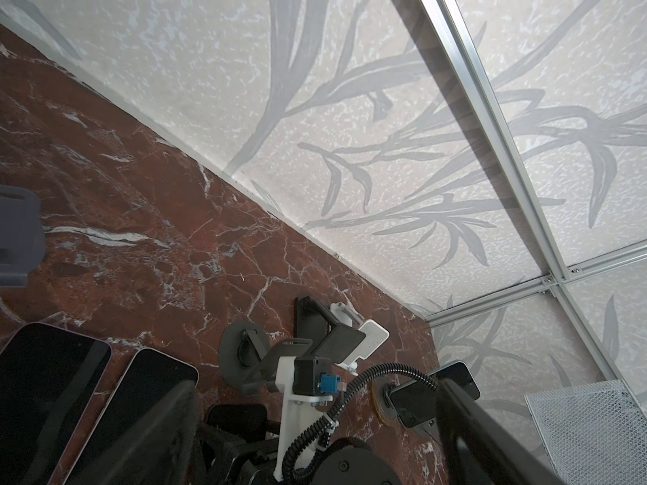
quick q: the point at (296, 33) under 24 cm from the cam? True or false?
false

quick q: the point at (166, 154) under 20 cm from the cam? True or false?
false

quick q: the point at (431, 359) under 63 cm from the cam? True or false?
false

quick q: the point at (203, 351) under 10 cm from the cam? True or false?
false

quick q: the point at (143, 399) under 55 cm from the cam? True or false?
true

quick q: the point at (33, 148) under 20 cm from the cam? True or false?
false

